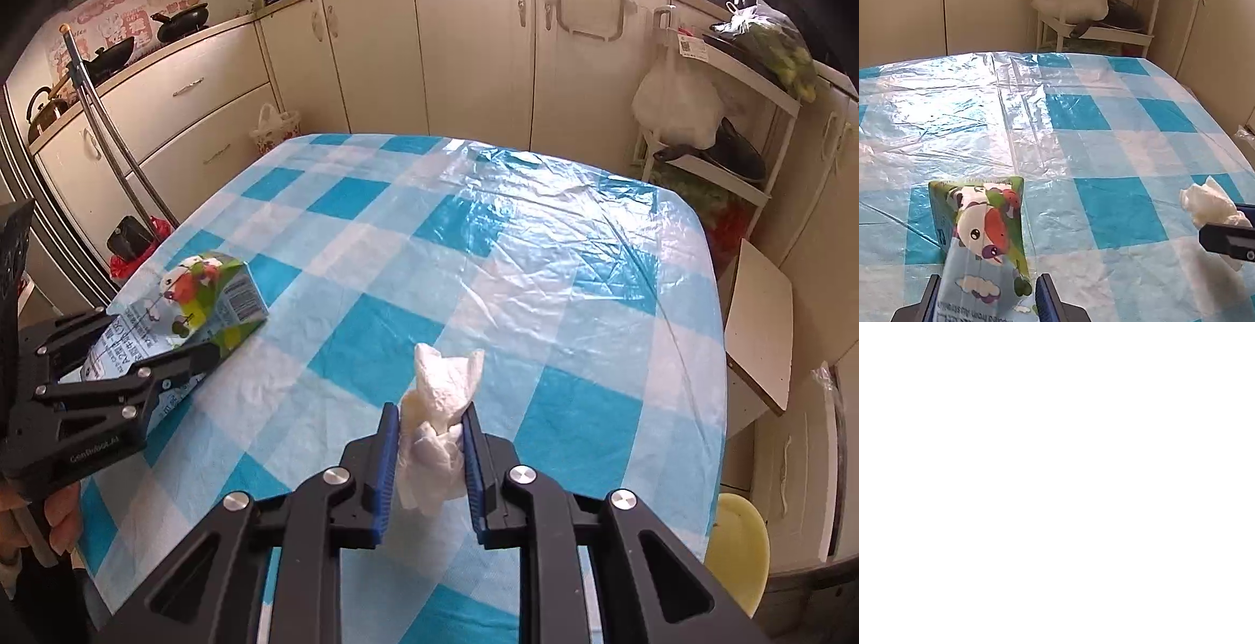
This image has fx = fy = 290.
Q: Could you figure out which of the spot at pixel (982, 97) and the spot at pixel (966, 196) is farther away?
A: The spot at pixel (982, 97) is the more distant one.
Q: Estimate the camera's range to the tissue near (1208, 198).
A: The tissue near (1208, 198) sits about 164 mm away.
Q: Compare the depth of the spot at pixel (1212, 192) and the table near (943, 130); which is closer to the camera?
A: I'd say the spot at pixel (1212, 192).
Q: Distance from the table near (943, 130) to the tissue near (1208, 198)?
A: It comes to 198 mm.
